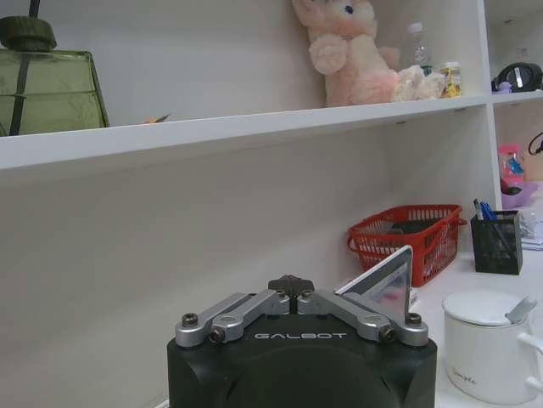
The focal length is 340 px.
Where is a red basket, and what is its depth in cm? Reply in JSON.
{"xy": [434, 246], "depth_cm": 66.0}
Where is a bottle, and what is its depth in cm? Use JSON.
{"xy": [49, 88], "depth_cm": 29.7}
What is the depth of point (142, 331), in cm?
47.3
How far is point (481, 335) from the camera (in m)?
0.351
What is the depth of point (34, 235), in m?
0.394
